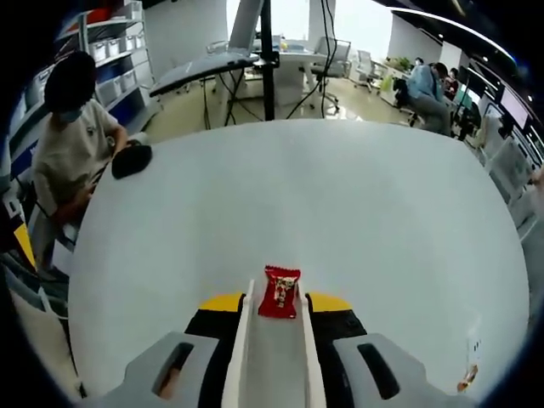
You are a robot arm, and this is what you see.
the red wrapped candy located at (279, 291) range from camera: 13.4 cm
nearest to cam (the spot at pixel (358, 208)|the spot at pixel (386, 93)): The spot at pixel (358, 208)
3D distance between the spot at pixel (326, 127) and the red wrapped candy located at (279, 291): 29.6 cm
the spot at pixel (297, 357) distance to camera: 11.2 cm
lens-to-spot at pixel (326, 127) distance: 30.5 cm
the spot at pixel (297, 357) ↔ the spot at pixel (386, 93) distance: 385.9 cm
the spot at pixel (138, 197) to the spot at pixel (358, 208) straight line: 30.2 cm
